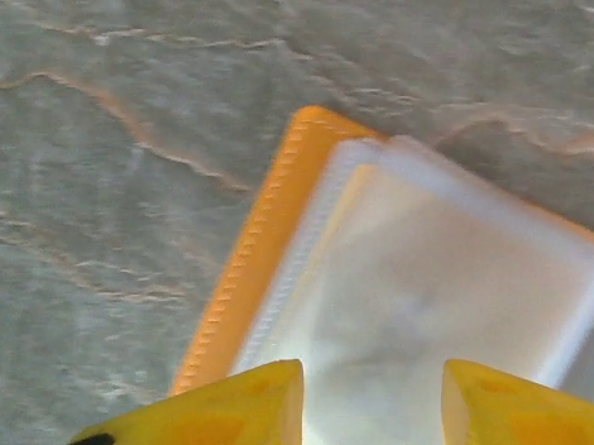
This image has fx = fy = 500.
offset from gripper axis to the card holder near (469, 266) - Right 2.1 cm, up 1.0 cm
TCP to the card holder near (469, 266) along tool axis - 2.5 cm
